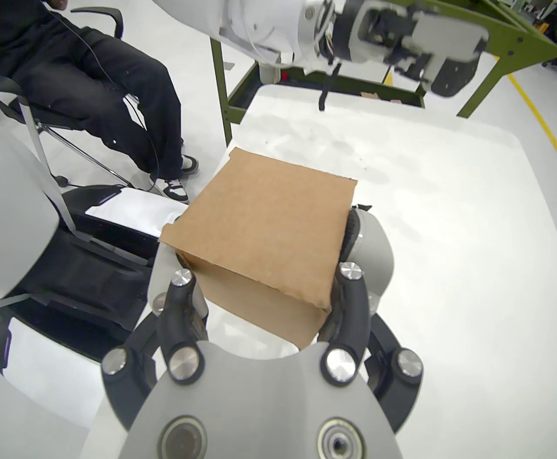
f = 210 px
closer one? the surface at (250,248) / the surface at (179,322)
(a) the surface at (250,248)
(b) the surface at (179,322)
(b) the surface at (179,322)
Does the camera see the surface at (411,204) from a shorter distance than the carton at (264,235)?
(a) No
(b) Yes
(a) No
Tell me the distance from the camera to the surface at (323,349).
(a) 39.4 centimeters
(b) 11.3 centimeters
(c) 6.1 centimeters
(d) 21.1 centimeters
(c) 6.1 centimeters
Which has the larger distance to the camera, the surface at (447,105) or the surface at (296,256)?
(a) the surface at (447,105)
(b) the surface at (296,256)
(a) the surface at (447,105)
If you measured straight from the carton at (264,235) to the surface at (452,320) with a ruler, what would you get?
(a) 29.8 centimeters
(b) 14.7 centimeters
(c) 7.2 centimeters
(a) 29.8 centimeters
